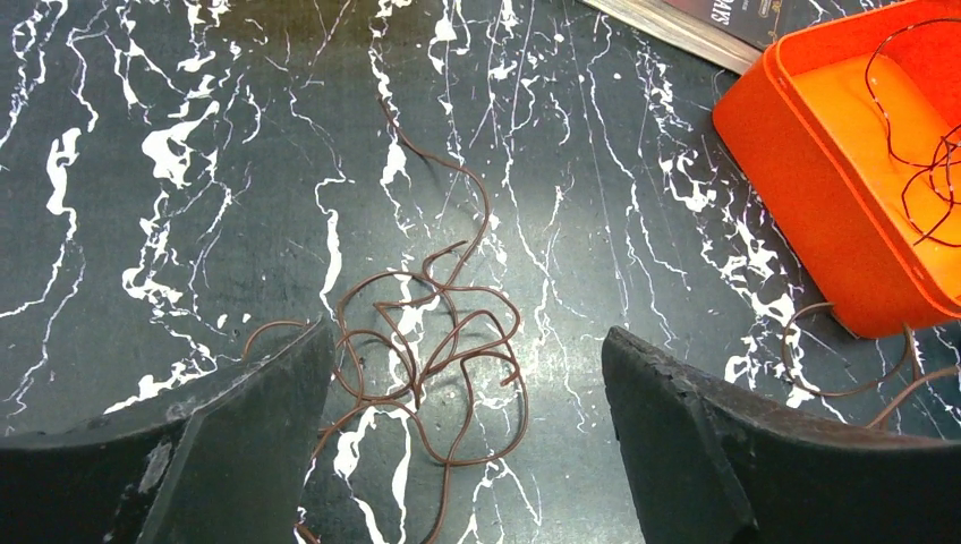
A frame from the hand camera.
Query: how far in front of the tool tip is the book, along the approach
A) 18.1 inches
B) 10.6 inches
Result: B
Query: remaining end effector advance to the orange tray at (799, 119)?
A) 11.8 inches
B) 6.4 inches
Result: B
Query: Compute the lateral displacement of the orange tray from the center of the fingertips.
A) 7.4 inches to the left
B) 7.4 inches to the right
Result: B
Query: If I wanted my jaws lined up with the book, how far would I slide sideways?
A) 7.0 inches to the right
B) 7.0 inches to the left
Result: A
